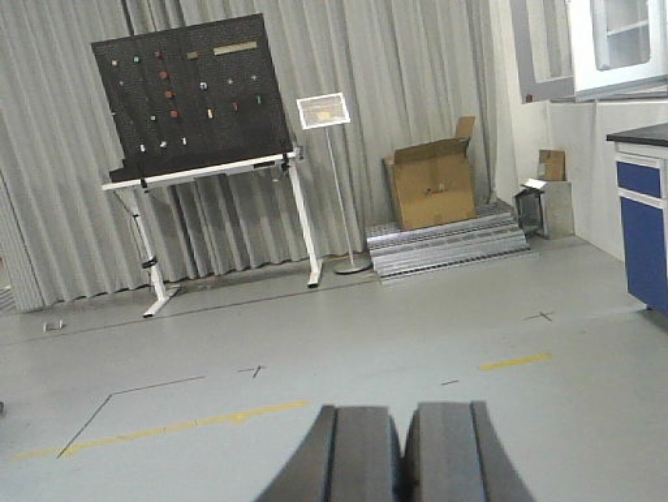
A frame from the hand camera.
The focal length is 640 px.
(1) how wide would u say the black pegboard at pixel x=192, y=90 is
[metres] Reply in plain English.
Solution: 0.96 meters or so.
